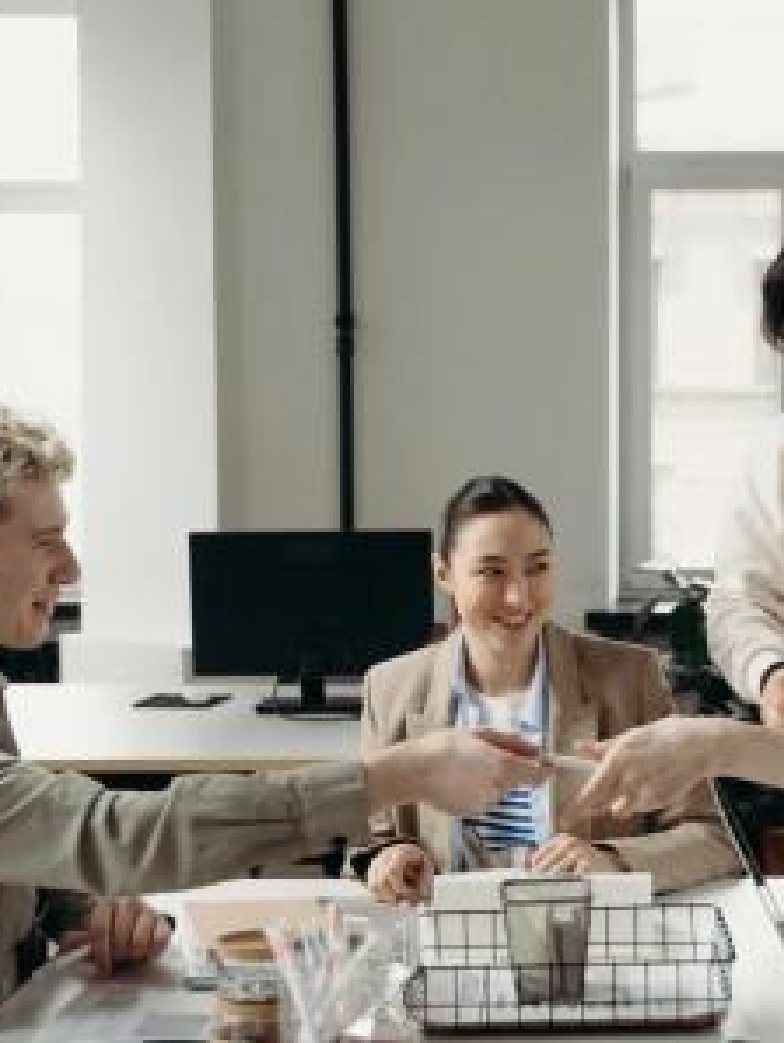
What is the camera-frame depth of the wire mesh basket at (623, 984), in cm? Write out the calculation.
Edges: (412, 974), (732, 970)
Real size across the line of sight ≈ 32.2 cm
Size in the image = √((732 − 412)² + (974 − 970)²) = 320 px
Focal length ≈ 1830 px
Distance from the camera = focal length × real size / size in the image = 1830 × 32.2 / 320 = 184.1 cm
